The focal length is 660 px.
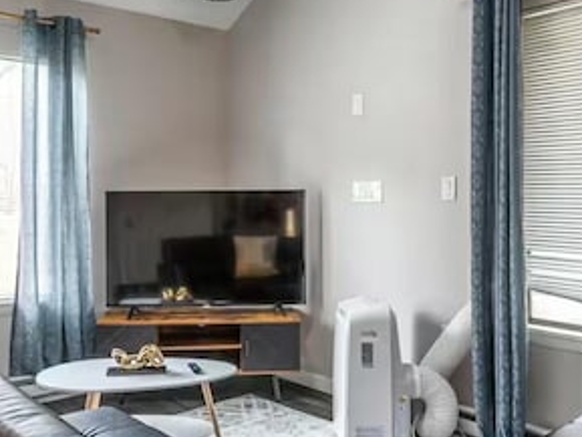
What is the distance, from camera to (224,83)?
5.00m

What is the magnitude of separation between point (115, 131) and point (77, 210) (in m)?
0.66

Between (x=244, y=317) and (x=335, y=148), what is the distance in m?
1.20

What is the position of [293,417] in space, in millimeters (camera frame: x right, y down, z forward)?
(4, 1122, 3738)

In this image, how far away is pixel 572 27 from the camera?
10.1 feet

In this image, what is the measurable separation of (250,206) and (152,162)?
0.90 meters

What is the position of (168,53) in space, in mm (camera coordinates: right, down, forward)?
(-889, -1190, 4665)

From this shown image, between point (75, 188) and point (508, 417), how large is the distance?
2.74 meters

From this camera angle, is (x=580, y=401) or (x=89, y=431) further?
(x=580, y=401)

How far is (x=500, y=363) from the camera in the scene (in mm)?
3071

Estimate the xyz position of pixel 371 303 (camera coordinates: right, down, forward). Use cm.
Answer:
(41, 43, 341)

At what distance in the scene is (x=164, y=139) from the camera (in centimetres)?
466

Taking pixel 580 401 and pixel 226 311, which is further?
pixel 226 311

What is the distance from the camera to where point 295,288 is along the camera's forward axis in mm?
4168

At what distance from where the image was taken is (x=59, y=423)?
125cm

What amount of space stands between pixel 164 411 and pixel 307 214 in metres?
1.52

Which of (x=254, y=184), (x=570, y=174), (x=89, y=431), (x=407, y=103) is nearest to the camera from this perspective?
(x=89, y=431)

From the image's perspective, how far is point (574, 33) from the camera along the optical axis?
10.1 feet

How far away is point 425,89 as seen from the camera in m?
3.61

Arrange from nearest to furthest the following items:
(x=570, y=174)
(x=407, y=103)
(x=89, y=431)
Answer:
(x=89, y=431), (x=570, y=174), (x=407, y=103)

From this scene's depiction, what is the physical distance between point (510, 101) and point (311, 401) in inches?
84.5

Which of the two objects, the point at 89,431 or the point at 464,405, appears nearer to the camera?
the point at 89,431

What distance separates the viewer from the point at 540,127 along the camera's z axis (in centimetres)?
320
